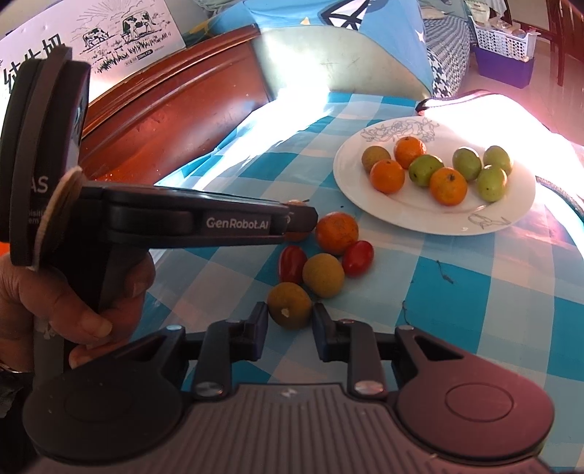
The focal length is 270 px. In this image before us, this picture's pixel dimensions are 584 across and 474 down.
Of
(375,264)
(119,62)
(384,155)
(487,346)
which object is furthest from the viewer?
(119,62)

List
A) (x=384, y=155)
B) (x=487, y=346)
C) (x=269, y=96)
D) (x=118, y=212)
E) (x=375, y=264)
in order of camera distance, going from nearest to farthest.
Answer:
(x=118, y=212), (x=487, y=346), (x=375, y=264), (x=384, y=155), (x=269, y=96)

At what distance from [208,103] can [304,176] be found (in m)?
0.245

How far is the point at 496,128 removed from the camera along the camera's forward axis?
0.743 feet

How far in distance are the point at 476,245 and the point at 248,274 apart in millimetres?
179

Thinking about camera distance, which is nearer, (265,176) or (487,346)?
(487,346)

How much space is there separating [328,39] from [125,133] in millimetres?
349

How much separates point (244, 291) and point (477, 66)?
192.7 centimetres

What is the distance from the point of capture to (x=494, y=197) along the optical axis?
0.166 meters

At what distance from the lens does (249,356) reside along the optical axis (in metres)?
0.093

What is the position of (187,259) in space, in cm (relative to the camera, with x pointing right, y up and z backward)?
(-9.8, -1.4, -25.3)

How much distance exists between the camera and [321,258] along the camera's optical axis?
0.576 ft

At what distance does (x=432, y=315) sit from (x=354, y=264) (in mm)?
61

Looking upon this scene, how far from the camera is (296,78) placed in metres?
0.450

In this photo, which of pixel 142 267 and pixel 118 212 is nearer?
pixel 118 212

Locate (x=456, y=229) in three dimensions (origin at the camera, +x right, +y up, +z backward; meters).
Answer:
(0.117, 0.011, -0.163)

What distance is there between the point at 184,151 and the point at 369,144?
10.96 inches

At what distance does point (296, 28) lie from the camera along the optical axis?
1.183 feet

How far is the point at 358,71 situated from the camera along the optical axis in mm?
376

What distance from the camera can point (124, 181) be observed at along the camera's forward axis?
1.052 ft

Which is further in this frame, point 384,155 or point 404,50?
point 404,50

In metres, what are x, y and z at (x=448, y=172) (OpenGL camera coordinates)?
(0.123, 0.056, -0.177)

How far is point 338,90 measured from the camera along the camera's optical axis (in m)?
0.426
